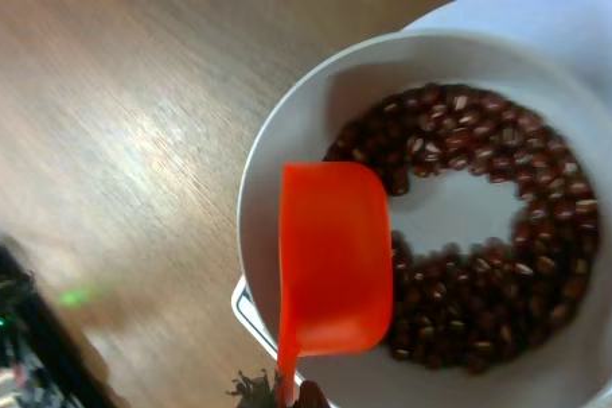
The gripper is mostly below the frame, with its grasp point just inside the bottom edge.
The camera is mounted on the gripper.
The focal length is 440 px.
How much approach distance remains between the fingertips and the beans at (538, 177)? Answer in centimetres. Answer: 6.1 cm
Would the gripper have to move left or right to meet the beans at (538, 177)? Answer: right
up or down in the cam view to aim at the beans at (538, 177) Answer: up
